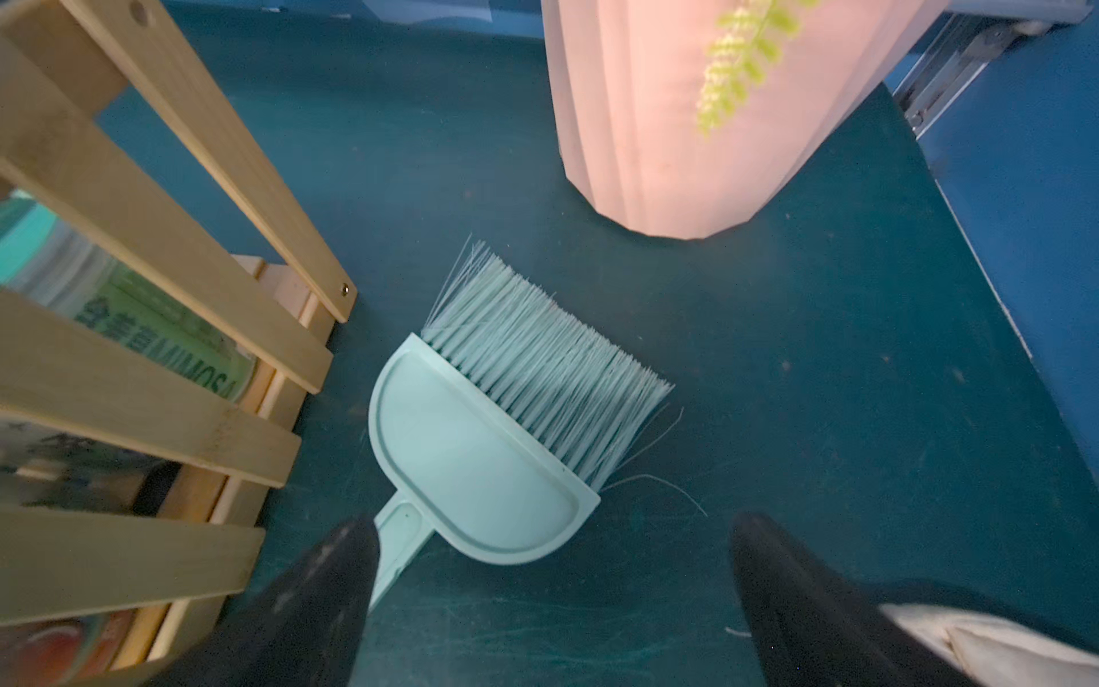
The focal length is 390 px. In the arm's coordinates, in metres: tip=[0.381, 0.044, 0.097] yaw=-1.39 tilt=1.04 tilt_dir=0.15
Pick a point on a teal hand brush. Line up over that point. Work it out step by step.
Teal hand brush: pixel (475, 452)
Going straight down, the gripper lands at: (543, 561)
Offset right in the image ~ -0.032 m
Offset up in the image ~ 0.041 m
Image right, in the arm's axes = (cos(yaw), sin(yaw)) = (cos(-1.39), sin(-1.39)) = (0.180, -0.984)
Image up, in the arm's axes = (-sin(yaw), cos(yaw)) = (0.984, 0.180)
Move = offset right * image right + offset up * image up = -0.032 * (0.180, -0.984) + 0.041 * (0.984, 0.180) = (0.035, 0.039) m
Target = tip + move = (0.381, 0.044) + (0.035, 0.039) = (0.416, 0.083) m
Length of the move = sqrt(0.035**2 + 0.039**2) = 0.052 m
Lined up already (within 0.02 m)? 0.052 >= 0.02, so no
